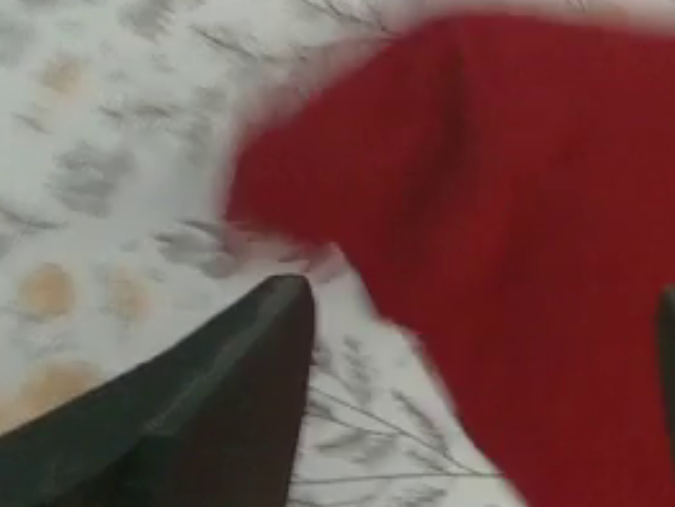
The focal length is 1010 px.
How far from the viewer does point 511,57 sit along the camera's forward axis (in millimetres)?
302

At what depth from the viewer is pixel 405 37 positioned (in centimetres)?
31.8

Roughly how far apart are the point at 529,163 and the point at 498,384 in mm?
69

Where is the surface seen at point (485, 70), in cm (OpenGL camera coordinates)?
(4.5, 5.5, -30.1)

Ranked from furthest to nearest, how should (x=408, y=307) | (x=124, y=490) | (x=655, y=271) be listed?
(x=408, y=307) > (x=655, y=271) > (x=124, y=490)

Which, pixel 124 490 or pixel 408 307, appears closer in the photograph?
pixel 124 490

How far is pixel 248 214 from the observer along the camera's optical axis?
33.0 cm

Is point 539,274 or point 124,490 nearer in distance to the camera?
point 124,490

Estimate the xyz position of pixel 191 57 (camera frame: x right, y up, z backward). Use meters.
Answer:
(-0.046, 0.064, -0.332)

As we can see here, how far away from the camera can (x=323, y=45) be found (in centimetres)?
32.4

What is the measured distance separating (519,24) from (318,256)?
0.319 ft

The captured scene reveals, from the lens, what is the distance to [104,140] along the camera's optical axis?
13.34 inches

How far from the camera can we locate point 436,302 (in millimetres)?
309

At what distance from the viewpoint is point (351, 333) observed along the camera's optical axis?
328 millimetres

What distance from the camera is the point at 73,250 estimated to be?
0.343 m

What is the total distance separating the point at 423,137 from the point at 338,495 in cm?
11.8

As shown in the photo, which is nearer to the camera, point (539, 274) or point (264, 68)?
point (539, 274)

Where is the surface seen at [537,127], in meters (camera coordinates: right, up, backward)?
(0.060, 0.038, -0.296)

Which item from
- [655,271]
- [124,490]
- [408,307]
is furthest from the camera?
[408,307]

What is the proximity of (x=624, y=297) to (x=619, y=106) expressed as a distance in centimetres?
5.7

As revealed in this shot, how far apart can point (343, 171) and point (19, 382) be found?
0.128 meters

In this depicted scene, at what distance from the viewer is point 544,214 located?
29.5 cm

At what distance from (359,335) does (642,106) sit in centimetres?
11.5
